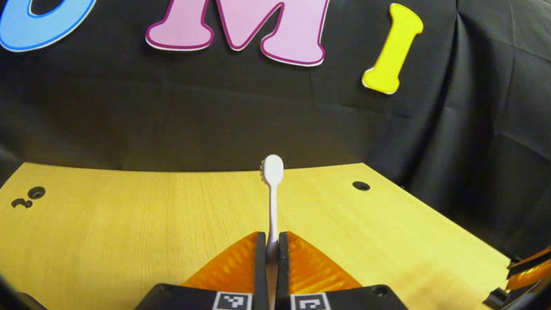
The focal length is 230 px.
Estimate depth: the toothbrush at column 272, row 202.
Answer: Approx. 6.0 inches.
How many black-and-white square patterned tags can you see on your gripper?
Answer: Two tags
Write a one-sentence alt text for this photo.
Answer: A gripper with orange fingers holds a slim white object upright in front of a light wooden table, with colourful letters on a black cloth behind.
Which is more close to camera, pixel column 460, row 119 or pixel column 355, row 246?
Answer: Pixel column 355, row 246.
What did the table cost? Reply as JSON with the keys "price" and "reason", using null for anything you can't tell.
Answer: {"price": null, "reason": "The photo doesn't show what the table cost, so I can't tell."}
